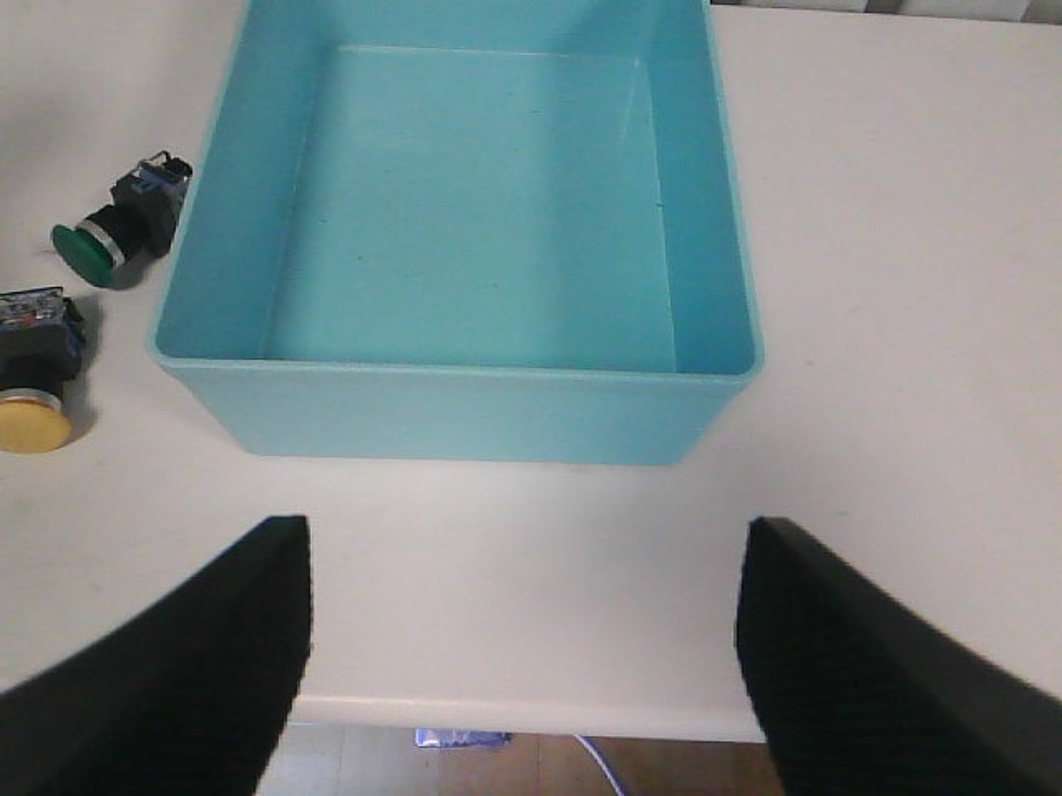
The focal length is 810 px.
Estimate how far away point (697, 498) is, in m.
0.399
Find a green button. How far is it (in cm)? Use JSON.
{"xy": [83, 252], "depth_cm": 41.5}
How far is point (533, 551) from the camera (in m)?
0.382
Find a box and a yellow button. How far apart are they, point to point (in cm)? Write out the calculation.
Box: pixel (458, 239), depth: about 46.5 cm
Yellow button: pixel (35, 427), depth: about 37.9 cm
Difference across the image: about 21.3 cm
Depth difference = 46.5 - 37.9 = 8.6 cm
Straight-line distance = sqrt(difference across the image^2 + depth difference^2) = sqrt(21.3^2 + 8.6^2) = 23.0 cm
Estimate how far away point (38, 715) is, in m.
0.066
